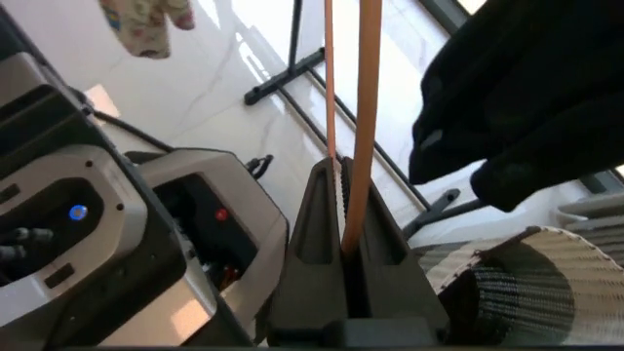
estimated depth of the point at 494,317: 38.0 inches
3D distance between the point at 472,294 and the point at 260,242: 29.4 inches
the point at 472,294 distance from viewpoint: 40.8 inches
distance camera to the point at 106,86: 41.8 inches
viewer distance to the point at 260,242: 30.9 inches
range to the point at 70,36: 42.0 inches
